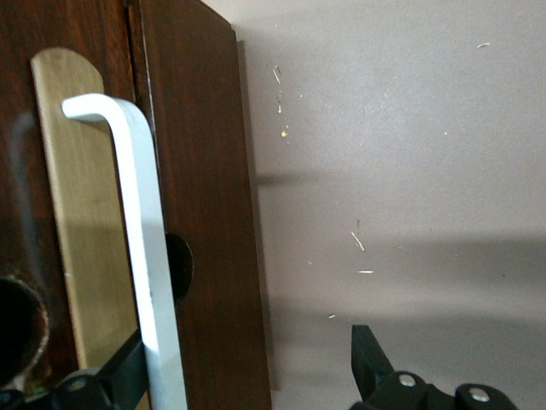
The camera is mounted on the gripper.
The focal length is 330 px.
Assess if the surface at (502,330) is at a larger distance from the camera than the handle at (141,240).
Yep

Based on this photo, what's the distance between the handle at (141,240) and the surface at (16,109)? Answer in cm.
6.3 centimeters

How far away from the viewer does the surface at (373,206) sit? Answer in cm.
24.1 centimeters

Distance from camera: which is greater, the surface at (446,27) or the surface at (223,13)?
The surface at (223,13)

